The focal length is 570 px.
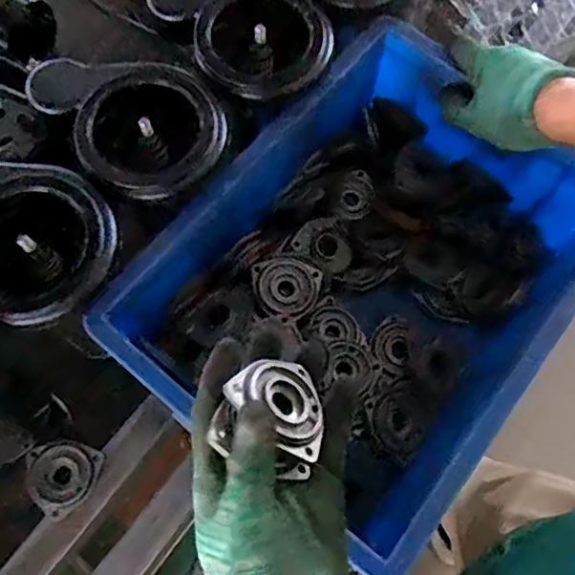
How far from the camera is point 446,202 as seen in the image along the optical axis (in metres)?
0.58

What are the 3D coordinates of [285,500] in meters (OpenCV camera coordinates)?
(-0.001, 0.123, 0.332)

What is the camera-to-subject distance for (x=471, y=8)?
69.5 centimetres

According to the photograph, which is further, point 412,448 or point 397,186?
point 397,186

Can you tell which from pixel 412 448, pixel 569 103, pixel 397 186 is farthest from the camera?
pixel 397 186

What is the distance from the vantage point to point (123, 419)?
0.57 metres

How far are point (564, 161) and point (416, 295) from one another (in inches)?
7.09

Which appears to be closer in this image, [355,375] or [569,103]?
[569,103]

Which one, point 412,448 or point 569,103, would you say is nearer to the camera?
point 569,103

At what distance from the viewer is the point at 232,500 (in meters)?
0.30

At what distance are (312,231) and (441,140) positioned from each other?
0.16m

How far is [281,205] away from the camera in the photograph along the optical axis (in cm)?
56.1

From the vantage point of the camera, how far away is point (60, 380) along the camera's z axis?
54.9cm

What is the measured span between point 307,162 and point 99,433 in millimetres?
334

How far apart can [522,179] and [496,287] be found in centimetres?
10.7

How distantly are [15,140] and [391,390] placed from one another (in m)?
0.44

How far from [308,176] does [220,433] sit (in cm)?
31.4

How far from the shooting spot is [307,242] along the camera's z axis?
1.865ft

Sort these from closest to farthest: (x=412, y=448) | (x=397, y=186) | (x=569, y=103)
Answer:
1. (x=569, y=103)
2. (x=412, y=448)
3. (x=397, y=186)

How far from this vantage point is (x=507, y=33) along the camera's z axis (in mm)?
687

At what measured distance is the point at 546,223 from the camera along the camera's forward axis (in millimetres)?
549

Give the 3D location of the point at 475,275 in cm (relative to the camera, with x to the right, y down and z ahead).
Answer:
(18.8, -1.2, 57.3)

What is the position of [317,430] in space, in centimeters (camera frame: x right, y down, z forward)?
(1.8, 8.7, 34.9)
